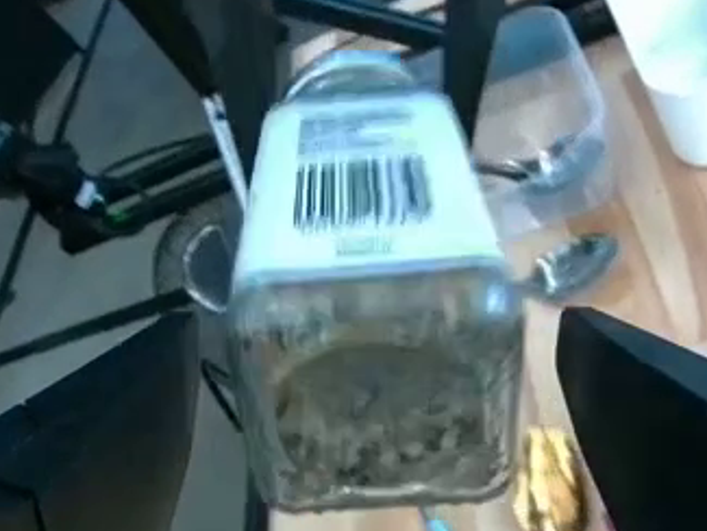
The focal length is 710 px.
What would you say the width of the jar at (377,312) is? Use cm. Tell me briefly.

The real-world width of the jar at (377,312) is close to 4.0 cm.

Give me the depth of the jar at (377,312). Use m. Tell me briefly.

The jar at (377,312) has a depth from the camera of 0.101 m.

